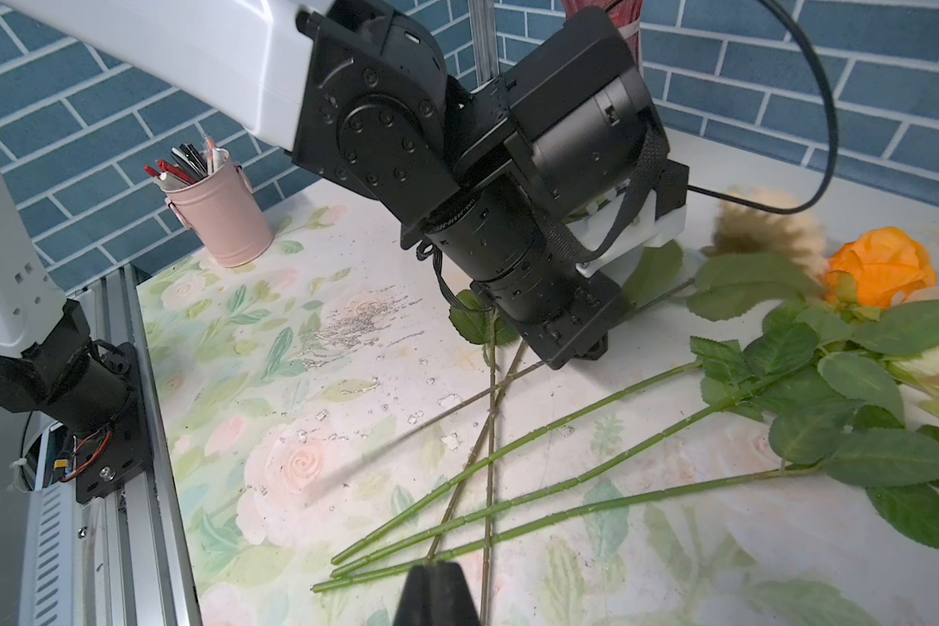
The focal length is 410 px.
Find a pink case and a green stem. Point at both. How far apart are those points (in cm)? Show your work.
Pink case: at (215, 208), depth ~ 52.0 cm
Green stem: at (518, 443), depth ~ 31.9 cm
Gap in the image plane ~ 41.3 cm
Depth gap = 52.0 - 31.9 = 20.1 cm
Straight-line distance = sqrt(gap in the image plane**2 + depth gap**2) = sqrt(41.3**2 + 20.1**2) = 45.9 cm
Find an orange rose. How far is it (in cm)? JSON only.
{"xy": [886, 259], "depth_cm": 29.8}
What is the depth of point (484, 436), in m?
0.34
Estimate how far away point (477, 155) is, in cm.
19.4
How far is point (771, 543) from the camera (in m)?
0.26
